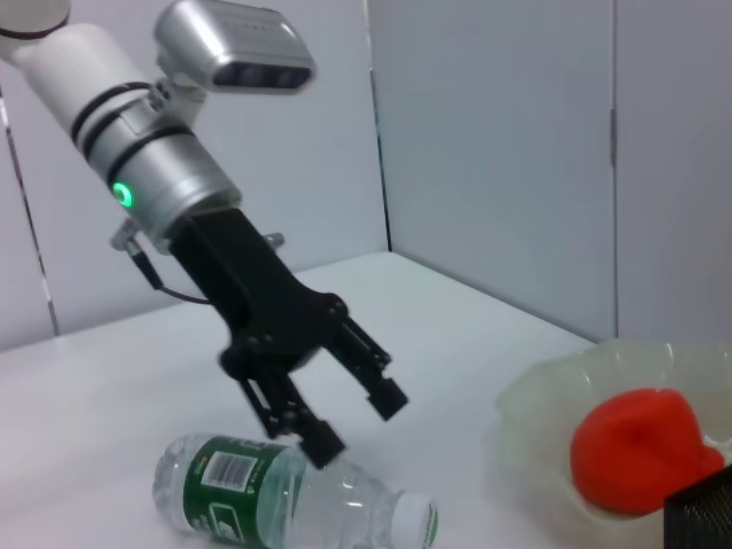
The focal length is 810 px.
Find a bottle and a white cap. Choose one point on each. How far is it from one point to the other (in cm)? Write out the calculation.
Bottle: pixel (254, 496), depth ≈ 47.5 cm
White cap: pixel (415, 513), depth ≈ 46.6 cm
Gap in the image plane ≈ 9.4 cm
Depth gap = 47.5 − 46.6 = 0.9 cm
Distance = √(gap in the image plane² + depth gap²) = √(9.4² + 0.9²) = 9.4 cm
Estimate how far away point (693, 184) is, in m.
0.59
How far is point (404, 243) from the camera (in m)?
1.01
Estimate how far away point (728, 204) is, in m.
0.57
